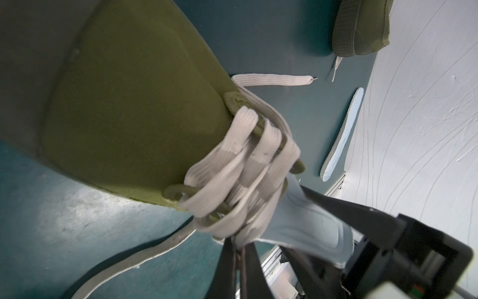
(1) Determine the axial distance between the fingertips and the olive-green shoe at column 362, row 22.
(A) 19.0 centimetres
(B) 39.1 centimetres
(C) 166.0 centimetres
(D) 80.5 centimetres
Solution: A
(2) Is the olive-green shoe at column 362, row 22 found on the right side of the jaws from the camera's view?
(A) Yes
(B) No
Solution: A
